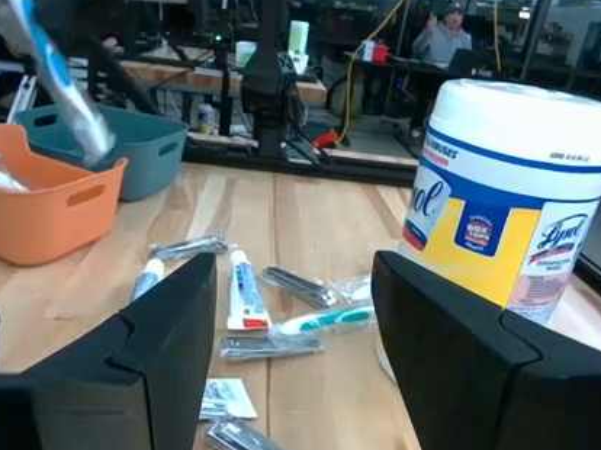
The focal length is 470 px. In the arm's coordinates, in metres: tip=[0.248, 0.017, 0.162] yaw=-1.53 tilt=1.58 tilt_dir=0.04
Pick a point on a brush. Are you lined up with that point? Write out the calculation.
Brush: at (48, 47)
Spot straight below the gripper: below the image
Gap right in the image ≈ -0.149 m
Gap up in the image ≈ 0.216 m
Image right, in the arm's axes = (cos(yaw), sin(yaw)) = (cos(-1.53), sin(-1.53)) = (0.041, -0.999)
Image up, in the arm's axes = (-sin(yaw), cos(yaw)) = (0.999, 0.041)
Move = gap right × image right + gap up × image up = -0.149 × (0.041, -0.999) + 0.216 × (0.999, 0.041) = (0.210, 0.158) m
Target = tip + move = (0.248, 0.017) + (0.210, 0.158) = (0.458, 0.175) m
Distance to move = √(0.210² + 0.158²) = 0.263 m
Lined up (within 0.02 m)? 0.263 ≥ 0.02, so no
